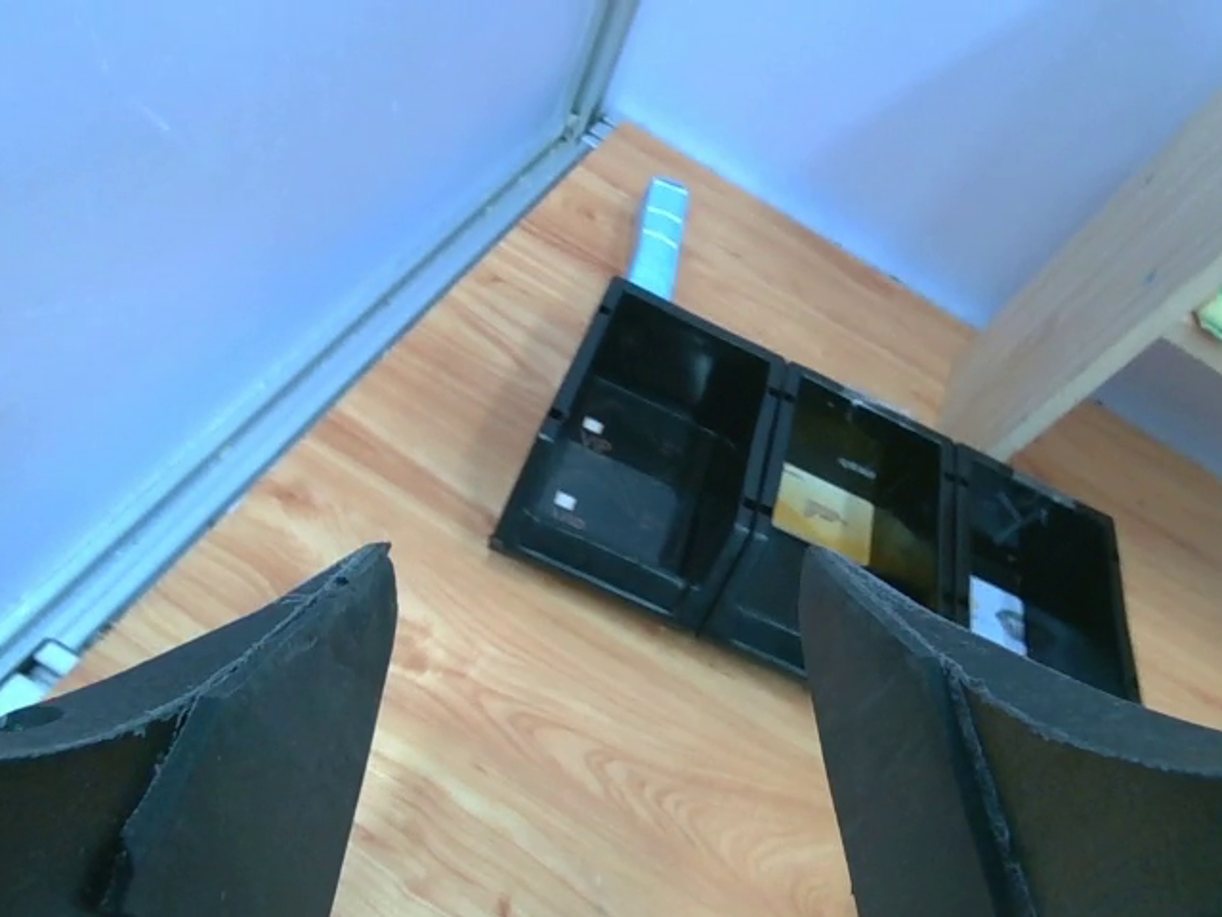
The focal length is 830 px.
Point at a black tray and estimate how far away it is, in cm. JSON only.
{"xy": [627, 514], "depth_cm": 49.7}
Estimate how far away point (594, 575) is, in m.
0.438
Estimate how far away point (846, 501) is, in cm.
56.3
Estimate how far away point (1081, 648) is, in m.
0.498
